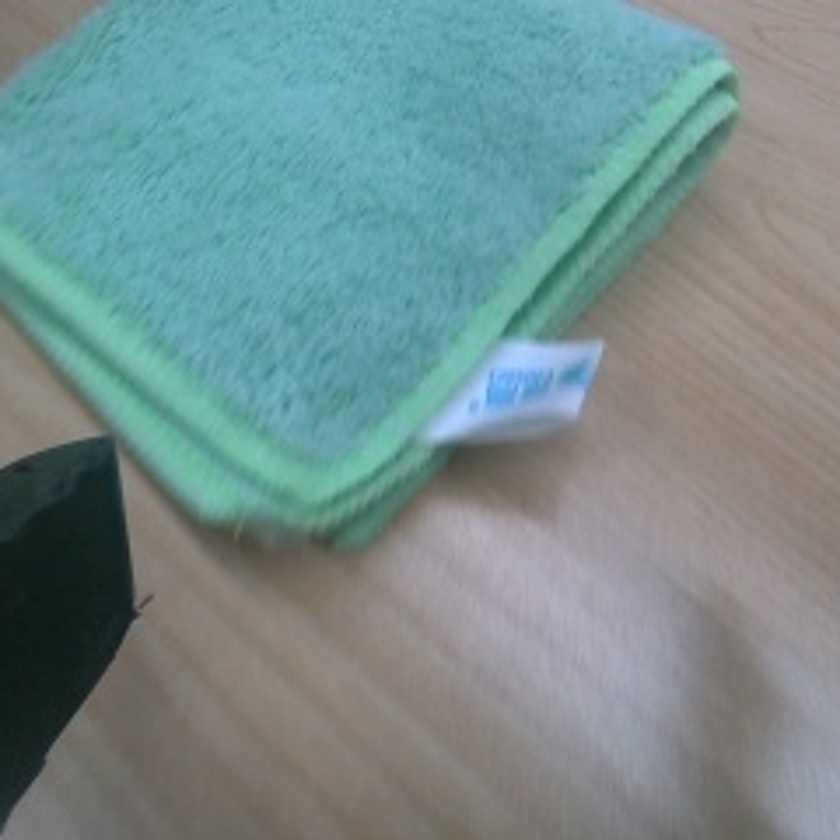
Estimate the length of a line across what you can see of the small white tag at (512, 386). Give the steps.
Physical span ≈ 1.8 cm
Opposite edges: (512, 341), (512, 439)
Apparent span = 439 - 341 = 98 px
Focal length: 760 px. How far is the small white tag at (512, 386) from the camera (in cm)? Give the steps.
Depth = focal length × physical span / apparent span = 760 × 1.8 / 98 = 14.0 cm
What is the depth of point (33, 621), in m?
0.070
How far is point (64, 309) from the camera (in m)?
0.146
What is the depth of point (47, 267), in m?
0.151
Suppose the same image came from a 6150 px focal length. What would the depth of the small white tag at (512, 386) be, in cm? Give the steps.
Depth = focal length × physical span / apparent span = 6150 × 1.8 / 98 = 113.0 cm
